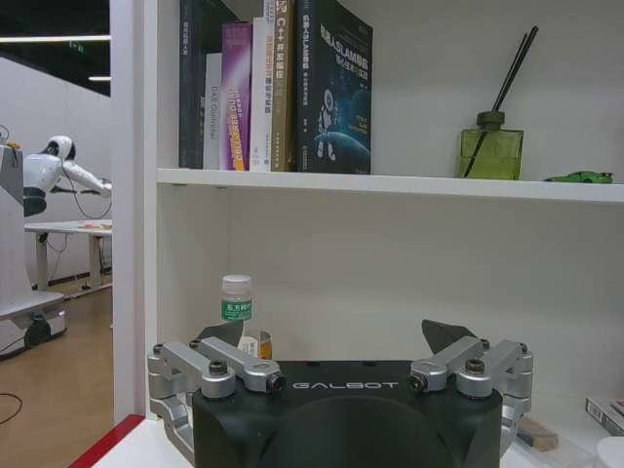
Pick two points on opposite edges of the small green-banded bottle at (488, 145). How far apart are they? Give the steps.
Actual size ~ 8.8 cm
Edge pixels: (461, 143), (522, 148)
Size in the image = sqrt((522 - 461)**2 + (148 - 143)**2) = 61 px
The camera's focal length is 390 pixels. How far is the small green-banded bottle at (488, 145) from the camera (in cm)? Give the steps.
Distance from the camera = focal length * actual size / size in the image = 390 * 8.8 / 61 = 56.3 cm
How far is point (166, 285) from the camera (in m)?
0.523
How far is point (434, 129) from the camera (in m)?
0.638
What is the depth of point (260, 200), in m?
0.710
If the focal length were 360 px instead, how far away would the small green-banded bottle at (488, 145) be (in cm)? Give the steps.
Distance from the camera = focal length * actual size / size in the image = 360 * 8.8 / 61 = 51.9 cm
